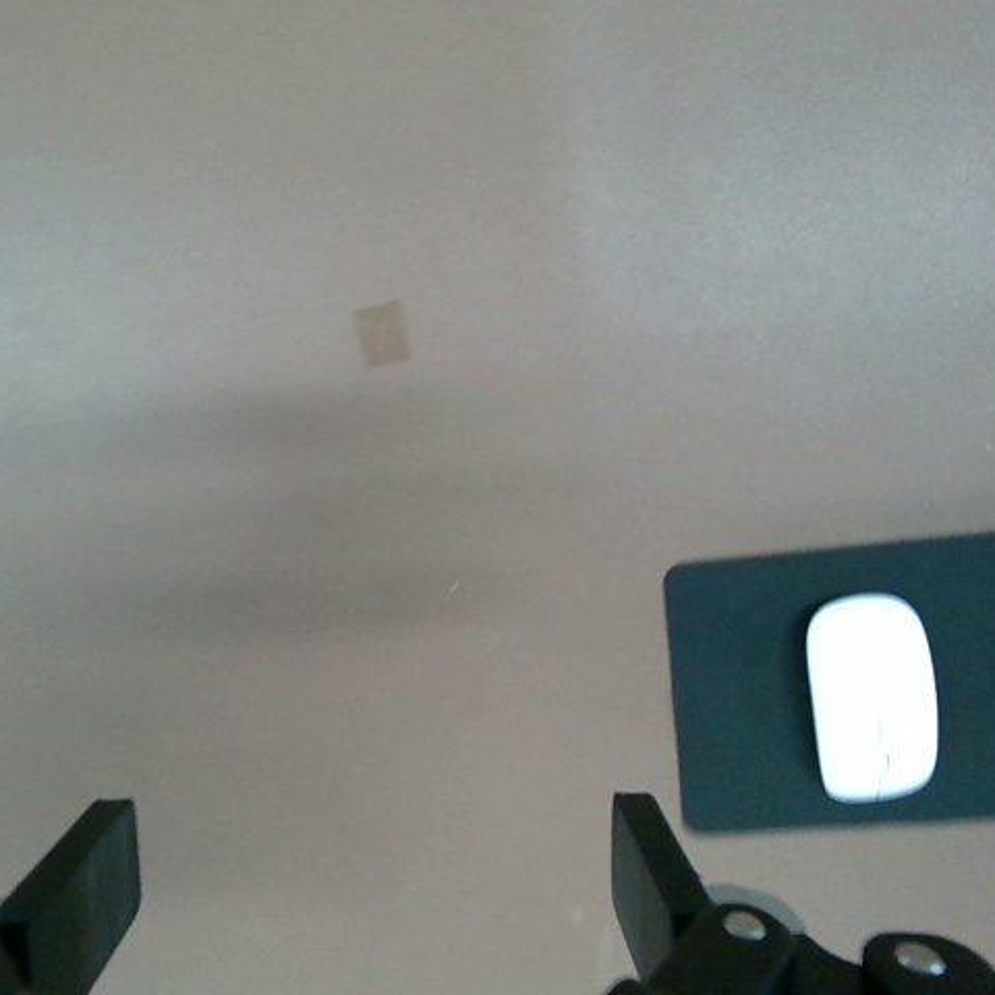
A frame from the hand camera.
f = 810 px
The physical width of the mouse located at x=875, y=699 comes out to 61 millimeters.
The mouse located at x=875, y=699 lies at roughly 401 millimeters from the camera.
